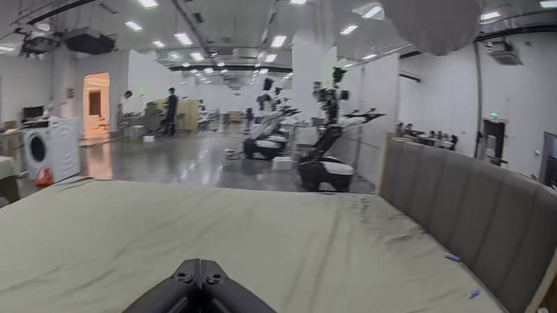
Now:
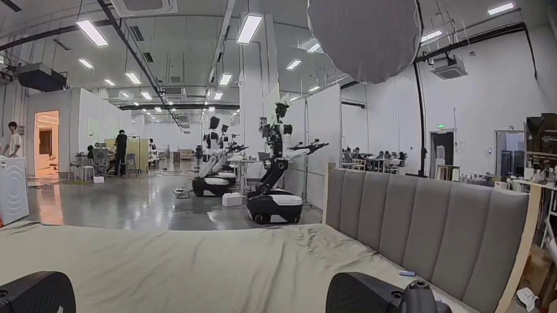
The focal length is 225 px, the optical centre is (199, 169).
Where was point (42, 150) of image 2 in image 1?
[92, 112]
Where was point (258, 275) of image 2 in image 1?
[313, 238]
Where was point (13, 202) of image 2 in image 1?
[65, 160]
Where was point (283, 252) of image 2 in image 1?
[337, 218]
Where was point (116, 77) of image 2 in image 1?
[166, 38]
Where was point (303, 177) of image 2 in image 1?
[355, 147]
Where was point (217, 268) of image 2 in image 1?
[273, 227]
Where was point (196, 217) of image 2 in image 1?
[246, 179]
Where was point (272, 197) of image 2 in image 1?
[324, 164]
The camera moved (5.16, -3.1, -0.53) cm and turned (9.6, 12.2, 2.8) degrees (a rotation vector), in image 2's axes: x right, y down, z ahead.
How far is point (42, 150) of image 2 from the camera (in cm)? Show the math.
In image 1: (92, 112)
Lens distortion: too large to triangulate
Depth by eye ≈ 680.4 cm
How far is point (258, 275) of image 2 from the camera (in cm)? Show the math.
In image 1: (313, 238)
Lens distortion: too large to triangulate
Depth by eye ≈ 72.5 cm
